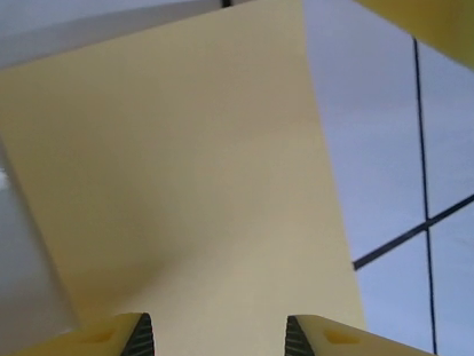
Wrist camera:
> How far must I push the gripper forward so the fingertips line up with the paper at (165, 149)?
3.4cm
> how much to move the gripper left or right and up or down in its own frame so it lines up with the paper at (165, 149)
left 1.3cm, up 2.7cm
